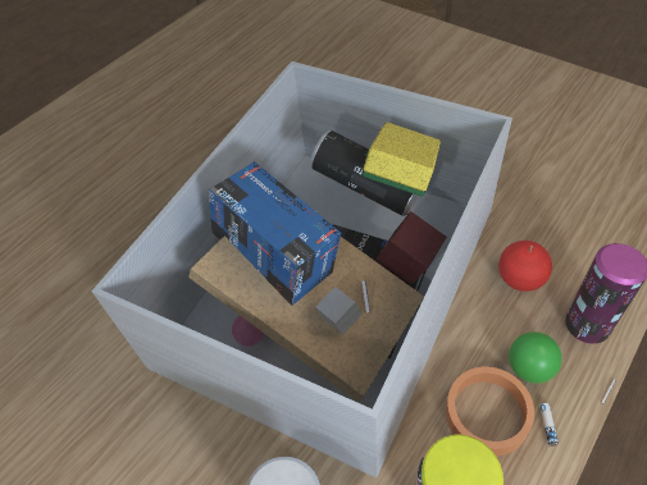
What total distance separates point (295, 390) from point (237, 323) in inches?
7.57

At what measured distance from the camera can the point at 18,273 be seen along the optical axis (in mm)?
808

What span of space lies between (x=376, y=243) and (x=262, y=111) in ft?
0.731

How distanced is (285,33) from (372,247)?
570 mm

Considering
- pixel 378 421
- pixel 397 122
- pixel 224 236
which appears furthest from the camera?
pixel 397 122

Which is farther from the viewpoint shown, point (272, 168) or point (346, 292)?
point (272, 168)

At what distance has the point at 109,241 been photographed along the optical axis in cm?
83.1

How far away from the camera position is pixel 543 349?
61.6cm

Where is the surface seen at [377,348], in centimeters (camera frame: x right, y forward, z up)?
(5.9, 62.8, -11.5)

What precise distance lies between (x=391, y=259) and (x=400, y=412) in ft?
0.584

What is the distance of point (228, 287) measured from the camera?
24.25 inches

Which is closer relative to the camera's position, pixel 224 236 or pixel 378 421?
pixel 378 421

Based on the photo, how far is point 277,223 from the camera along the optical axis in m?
0.594

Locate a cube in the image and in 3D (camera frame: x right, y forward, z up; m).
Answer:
(411, 248), at (0.102, 0.665, -0.007)

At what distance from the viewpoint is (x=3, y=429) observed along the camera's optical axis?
67.2cm

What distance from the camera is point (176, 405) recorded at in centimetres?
67.2

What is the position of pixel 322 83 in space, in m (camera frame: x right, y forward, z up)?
(-0.002, 0.774, 0.213)

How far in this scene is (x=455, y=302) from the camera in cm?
72.5

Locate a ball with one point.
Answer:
(534, 357)

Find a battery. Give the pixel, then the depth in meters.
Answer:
(548, 425), 0.612 meters
